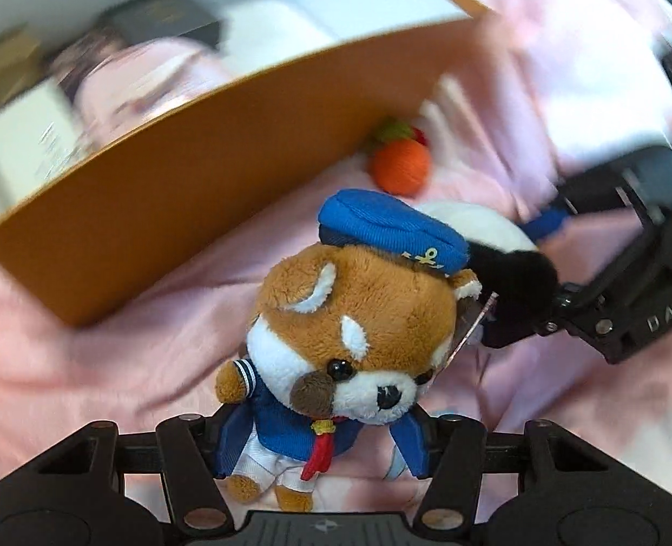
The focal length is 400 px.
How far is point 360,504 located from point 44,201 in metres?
0.172

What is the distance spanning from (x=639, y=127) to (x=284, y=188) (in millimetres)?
288

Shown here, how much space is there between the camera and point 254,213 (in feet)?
0.717

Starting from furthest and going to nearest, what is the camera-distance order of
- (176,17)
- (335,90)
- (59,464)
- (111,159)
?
(176,17) → (335,90) → (111,159) → (59,464)

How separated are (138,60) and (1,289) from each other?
136mm

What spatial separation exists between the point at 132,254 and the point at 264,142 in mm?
73

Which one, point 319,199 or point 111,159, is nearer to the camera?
point 111,159

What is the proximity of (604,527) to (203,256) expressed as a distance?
199 mm

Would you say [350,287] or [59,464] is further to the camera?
[350,287]

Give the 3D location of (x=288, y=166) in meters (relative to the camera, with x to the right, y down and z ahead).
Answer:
(-0.024, -0.055, 0.203)

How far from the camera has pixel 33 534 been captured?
0.040 metres

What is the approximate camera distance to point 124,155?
0.105 metres

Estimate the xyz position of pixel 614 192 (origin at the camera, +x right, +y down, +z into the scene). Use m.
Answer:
(0.144, -0.045, 0.170)

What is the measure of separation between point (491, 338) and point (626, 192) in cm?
10.5

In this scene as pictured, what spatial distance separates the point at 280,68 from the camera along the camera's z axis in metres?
0.126

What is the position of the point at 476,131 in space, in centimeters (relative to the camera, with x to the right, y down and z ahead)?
(11.3, -11.6, 29.8)

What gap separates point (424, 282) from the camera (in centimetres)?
10.6

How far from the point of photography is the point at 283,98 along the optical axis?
145 millimetres

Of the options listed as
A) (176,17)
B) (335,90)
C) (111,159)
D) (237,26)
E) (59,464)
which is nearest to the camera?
(59,464)

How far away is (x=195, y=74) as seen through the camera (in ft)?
0.579

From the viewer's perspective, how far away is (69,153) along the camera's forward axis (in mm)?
171

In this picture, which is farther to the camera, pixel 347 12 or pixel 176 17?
pixel 347 12

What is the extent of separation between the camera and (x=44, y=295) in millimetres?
122
